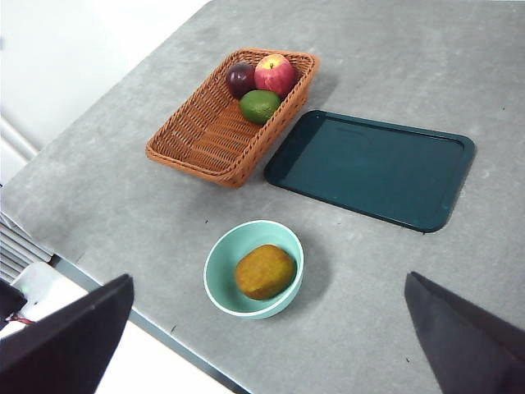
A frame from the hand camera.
how much further forward from the fingertips to the dark teal tray near <370, 167>
[centimetres] Reply in plain English.

Still 40.0 centimetres.

Does the dark teal tray near <370, 167> appear on the left or right relative to the tool tip? Reply in plain English.

I'd say right.

